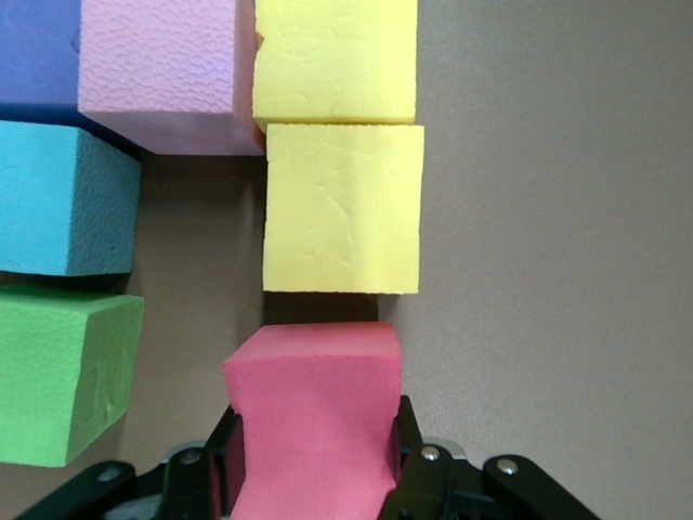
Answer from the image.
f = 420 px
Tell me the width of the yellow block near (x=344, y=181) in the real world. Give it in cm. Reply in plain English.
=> Close to 5.7 centimetres.
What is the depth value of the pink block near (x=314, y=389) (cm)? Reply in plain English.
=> Looks like 13.8 centimetres.
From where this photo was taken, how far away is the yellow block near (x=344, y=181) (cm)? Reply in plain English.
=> Maybe 15.8 centimetres.
